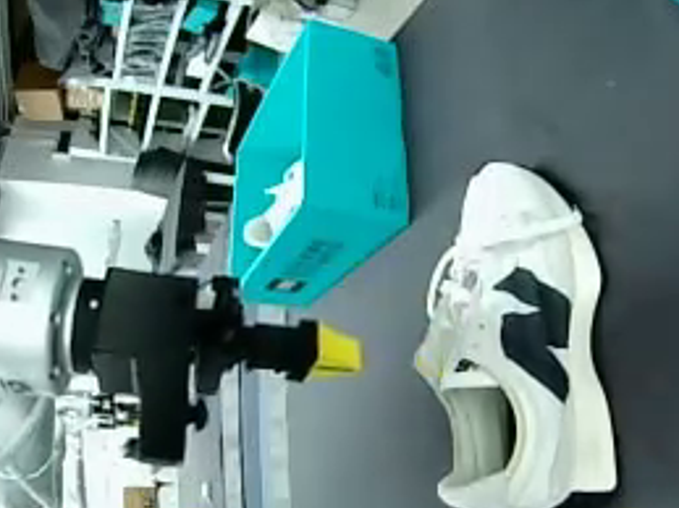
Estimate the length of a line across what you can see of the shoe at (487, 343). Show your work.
Real span ≈ 12.8 cm
Opposite edges: (419, 349), (592, 335)
Span in the image = √((592 - 419)² + (349 - 335)²) = 174 px
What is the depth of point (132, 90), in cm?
357.1
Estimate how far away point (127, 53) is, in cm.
318.8
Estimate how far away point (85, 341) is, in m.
0.287
